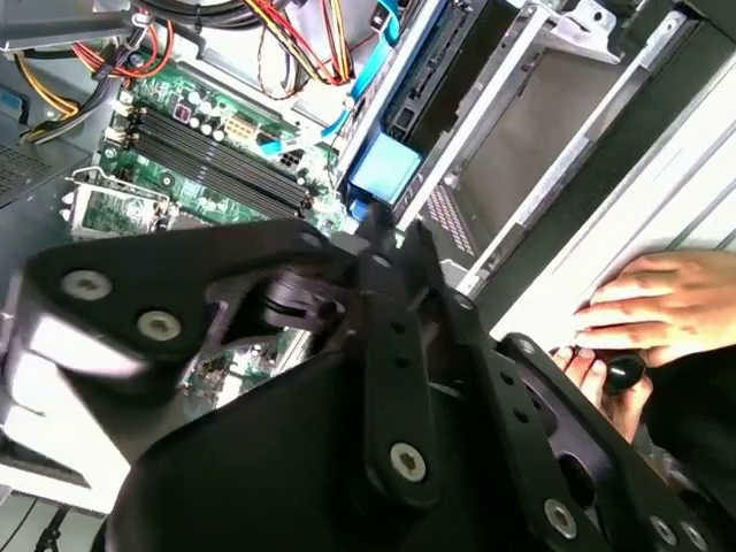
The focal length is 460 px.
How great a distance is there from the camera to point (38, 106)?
0.326 m

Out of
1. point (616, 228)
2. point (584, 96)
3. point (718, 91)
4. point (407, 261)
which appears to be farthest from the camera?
point (616, 228)

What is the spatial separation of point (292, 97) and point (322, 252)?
0.238 metres

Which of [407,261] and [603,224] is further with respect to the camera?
[603,224]

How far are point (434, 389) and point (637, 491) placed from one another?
0.141ft

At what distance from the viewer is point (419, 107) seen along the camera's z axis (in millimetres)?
192

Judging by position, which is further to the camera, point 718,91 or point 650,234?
point 650,234

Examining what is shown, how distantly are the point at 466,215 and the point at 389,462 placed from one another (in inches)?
10.12

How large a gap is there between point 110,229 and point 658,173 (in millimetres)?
447

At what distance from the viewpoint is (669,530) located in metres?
0.081

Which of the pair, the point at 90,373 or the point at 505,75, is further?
the point at 505,75

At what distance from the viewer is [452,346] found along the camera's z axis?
10.8 centimetres

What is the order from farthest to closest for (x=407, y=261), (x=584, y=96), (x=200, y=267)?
(x=584, y=96)
(x=407, y=261)
(x=200, y=267)

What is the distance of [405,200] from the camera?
8.40 inches

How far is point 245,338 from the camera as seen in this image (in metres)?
0.104

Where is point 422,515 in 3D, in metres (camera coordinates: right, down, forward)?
(0.008, 0.033, 0.062)

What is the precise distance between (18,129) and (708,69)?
0.411 meters

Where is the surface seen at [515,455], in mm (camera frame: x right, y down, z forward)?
(25, 30, 75)

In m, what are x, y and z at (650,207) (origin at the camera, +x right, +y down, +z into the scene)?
(0.241, -0.056, 0.383)

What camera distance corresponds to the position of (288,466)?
0.211 ft

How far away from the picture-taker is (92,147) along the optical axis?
344 mm

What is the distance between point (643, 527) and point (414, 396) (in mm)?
47

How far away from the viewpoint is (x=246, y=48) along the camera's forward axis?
0.311 meters
